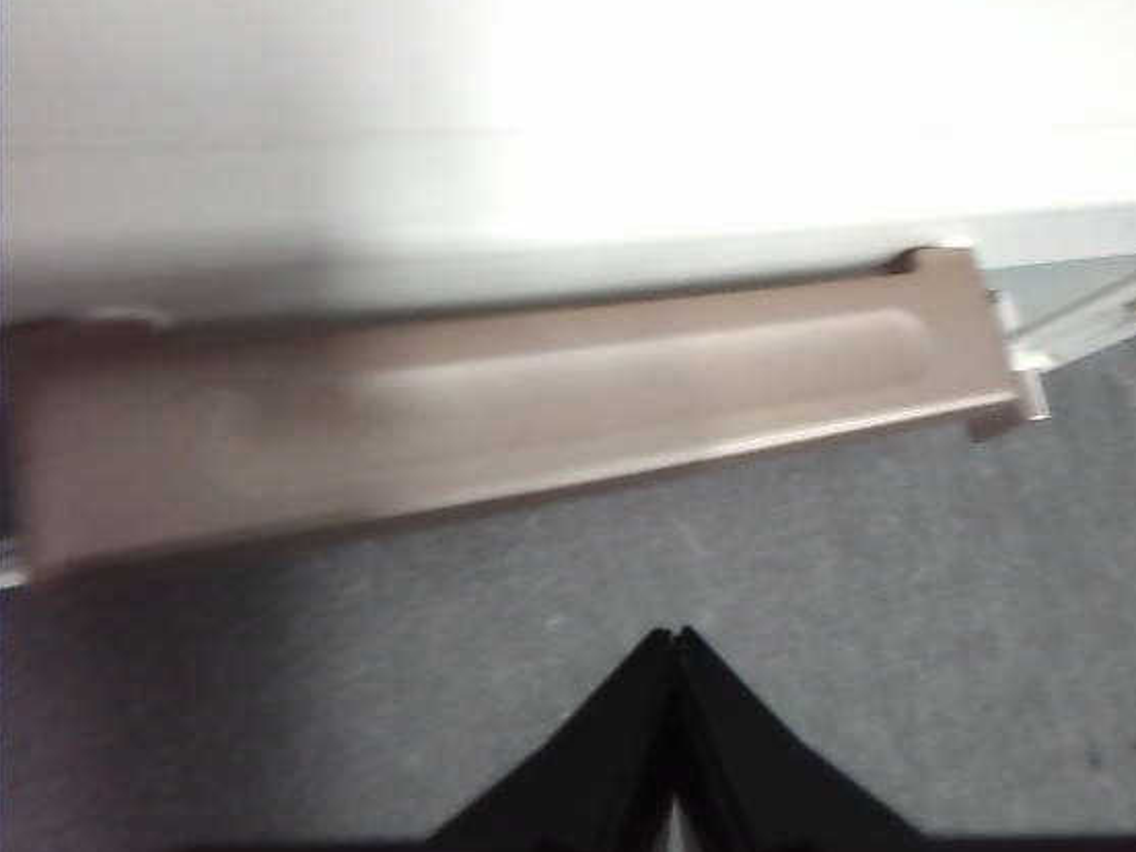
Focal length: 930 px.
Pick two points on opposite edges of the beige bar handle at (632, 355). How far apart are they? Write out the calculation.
Real size ≈ 12.4 cm
Endpoints: (12, 455), (987, 298)
Apparent size = √((987 - 12)² + (455 - 298)²) = 988 px
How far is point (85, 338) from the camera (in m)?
0.095
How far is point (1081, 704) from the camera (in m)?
0.385
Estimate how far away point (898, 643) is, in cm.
35.6
